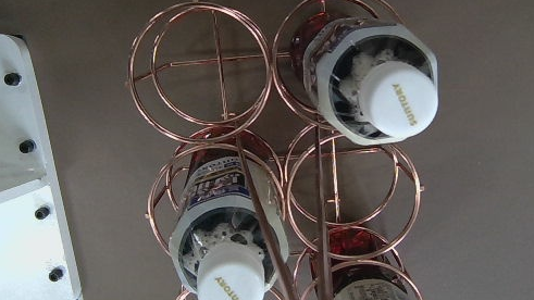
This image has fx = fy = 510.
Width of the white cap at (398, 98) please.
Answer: 3.8 centimetres
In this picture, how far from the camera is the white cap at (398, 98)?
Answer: 23.6 centimetres
